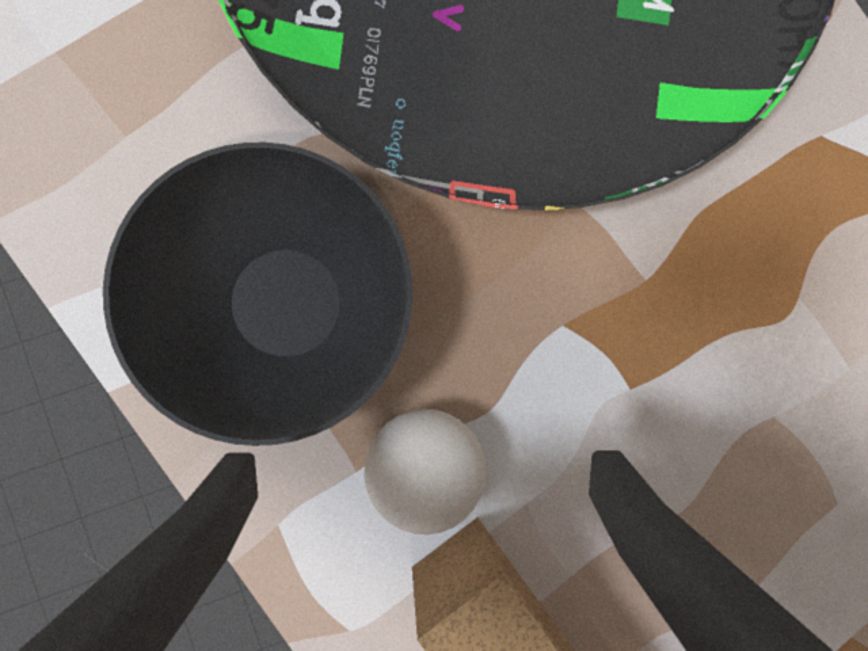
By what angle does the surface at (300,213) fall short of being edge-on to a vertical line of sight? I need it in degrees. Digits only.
42

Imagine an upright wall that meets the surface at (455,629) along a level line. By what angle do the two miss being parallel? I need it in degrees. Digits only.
90

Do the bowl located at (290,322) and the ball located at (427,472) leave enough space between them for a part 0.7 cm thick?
Yes.

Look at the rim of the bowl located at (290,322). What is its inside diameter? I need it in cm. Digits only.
8.5

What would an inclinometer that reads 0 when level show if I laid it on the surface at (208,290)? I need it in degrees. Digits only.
43

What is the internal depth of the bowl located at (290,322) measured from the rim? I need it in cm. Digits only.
4.0

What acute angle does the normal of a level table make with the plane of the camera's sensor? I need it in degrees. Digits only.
86

